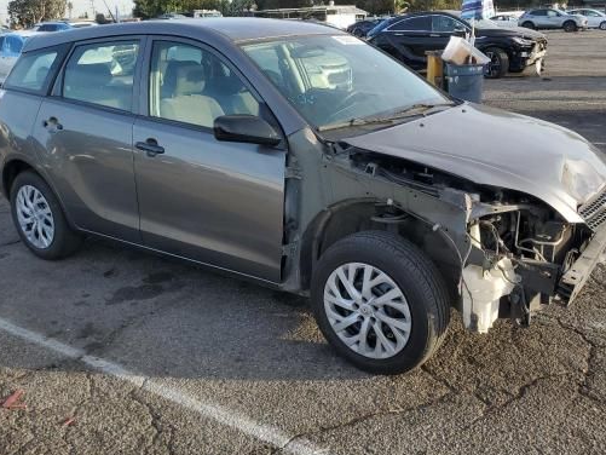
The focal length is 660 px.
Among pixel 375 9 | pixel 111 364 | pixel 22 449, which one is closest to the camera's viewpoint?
pixel 22 449

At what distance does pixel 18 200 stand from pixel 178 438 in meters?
3.00

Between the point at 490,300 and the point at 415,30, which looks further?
the point at 415,30

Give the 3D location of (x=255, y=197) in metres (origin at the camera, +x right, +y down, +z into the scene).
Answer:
(-0.26, -0.16, 3.62)

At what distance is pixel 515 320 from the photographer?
10.6ft

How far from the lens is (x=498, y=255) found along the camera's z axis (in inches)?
120

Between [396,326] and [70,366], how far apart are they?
5.92 ft

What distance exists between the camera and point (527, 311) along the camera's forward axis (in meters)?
3.16

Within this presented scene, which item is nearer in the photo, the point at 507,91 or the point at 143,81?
the point at 143,81

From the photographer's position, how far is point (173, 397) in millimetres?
3295

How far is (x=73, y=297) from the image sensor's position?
4504 millimetres

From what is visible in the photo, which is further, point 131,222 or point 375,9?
point 375,9

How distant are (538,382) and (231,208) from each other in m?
1.87

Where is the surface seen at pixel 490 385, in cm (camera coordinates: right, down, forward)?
(93, 78, 327)

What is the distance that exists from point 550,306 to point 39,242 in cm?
378

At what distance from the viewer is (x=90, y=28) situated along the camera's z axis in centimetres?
475

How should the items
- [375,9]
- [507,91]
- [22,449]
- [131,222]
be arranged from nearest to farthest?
1. [22,449]
2. [131,222]
3. [507,91]
4. [375,9]

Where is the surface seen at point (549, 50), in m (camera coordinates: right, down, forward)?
(9.52, -6.84, 25.22)

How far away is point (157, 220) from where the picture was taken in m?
4.19

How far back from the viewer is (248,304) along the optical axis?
4.24 m

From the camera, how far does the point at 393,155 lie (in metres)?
3.21

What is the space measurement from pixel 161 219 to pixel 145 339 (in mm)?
764

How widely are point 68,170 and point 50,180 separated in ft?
0.89
